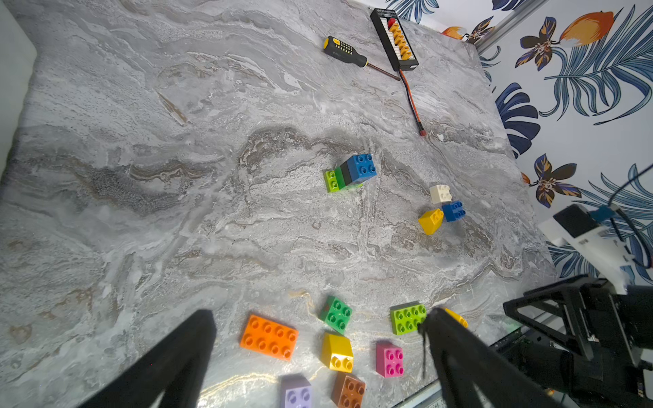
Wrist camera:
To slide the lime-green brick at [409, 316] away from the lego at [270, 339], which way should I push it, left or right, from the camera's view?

right

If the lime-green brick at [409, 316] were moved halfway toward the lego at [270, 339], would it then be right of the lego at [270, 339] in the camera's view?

yes

